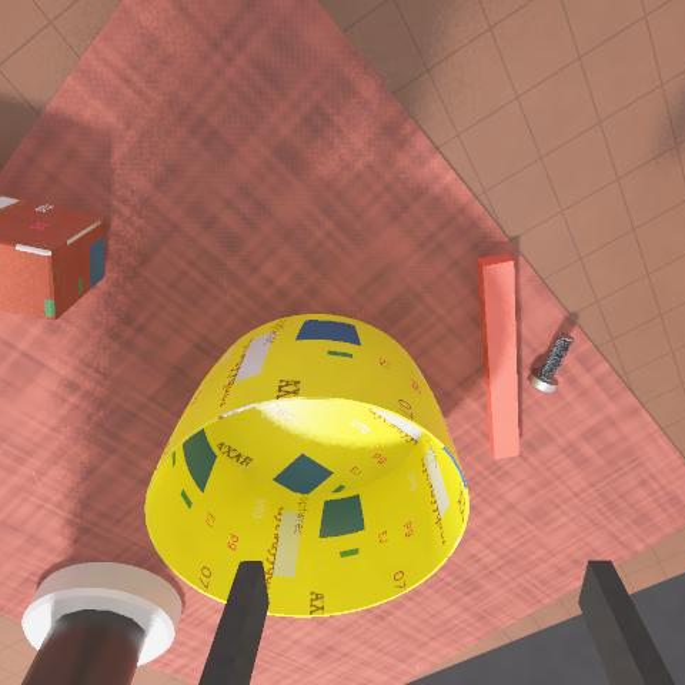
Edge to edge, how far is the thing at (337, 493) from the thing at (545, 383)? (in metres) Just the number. 0.051
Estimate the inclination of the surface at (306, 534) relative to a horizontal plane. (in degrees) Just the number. 85
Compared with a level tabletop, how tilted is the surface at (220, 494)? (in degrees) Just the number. 84
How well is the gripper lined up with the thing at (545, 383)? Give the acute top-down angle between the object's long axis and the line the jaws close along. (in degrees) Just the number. 72
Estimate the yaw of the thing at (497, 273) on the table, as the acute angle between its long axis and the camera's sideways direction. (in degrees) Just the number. 78
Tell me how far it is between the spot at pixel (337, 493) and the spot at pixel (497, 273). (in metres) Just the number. 0.157
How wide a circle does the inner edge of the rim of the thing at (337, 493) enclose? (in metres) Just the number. 0.124
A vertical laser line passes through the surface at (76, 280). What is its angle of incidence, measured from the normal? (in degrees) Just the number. 90
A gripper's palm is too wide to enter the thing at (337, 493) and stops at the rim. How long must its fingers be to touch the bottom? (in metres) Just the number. 0.068
